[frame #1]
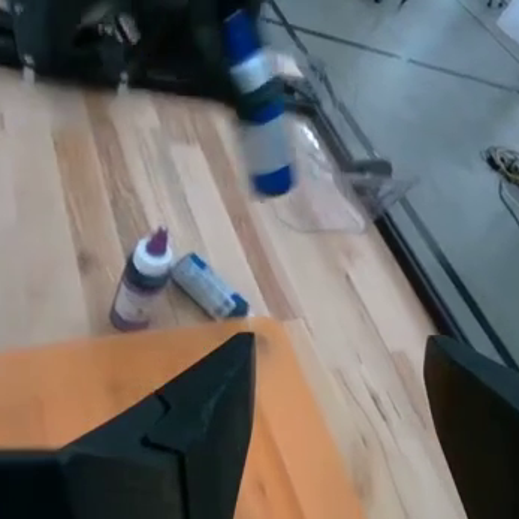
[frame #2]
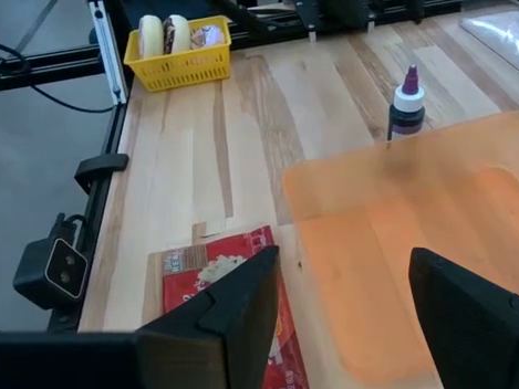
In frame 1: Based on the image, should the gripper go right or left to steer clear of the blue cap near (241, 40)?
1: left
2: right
2
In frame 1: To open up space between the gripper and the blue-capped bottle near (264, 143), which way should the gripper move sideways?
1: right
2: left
1
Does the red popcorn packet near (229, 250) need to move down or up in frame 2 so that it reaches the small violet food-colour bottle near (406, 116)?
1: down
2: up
2
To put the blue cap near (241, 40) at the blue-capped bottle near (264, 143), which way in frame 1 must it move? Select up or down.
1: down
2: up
1
